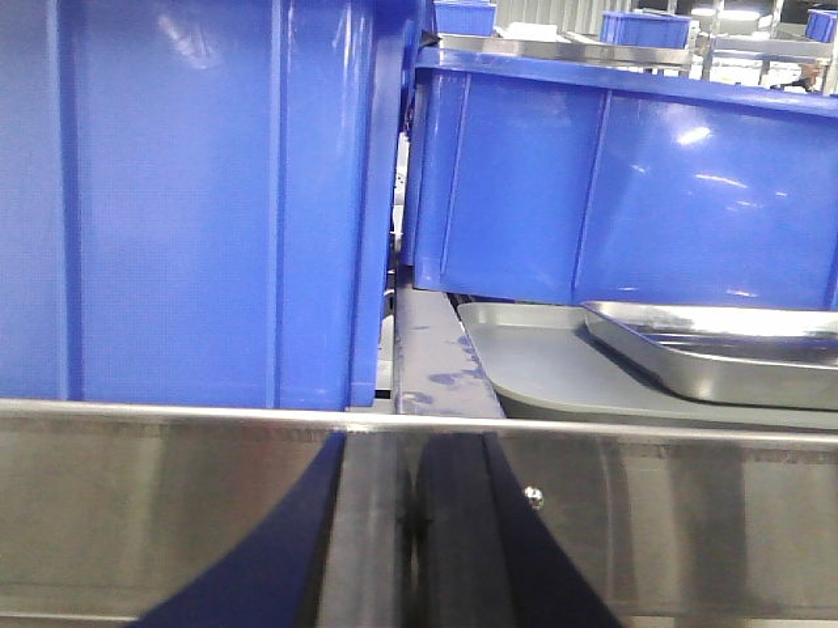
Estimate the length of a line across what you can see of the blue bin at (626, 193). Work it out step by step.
True size: about 16.2 cm
Edge pixels: (615, 300), (639, 74)
Apparent size = sqrt((639 - 615)^2 + (300 - 74)^2) = 227 px
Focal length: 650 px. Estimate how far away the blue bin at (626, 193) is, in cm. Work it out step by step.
Distance from the camera = focal length * true size / apparent size = 650 * 16.2 / 227 = 46.4 cm
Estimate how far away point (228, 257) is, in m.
0.254
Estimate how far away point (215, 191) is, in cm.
24.0
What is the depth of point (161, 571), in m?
0.216
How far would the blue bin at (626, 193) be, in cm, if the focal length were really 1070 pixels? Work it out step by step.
Distance from the camera = focal length * true size / apparent size = 1070 * 16.2 / 227 = 76.4 cm
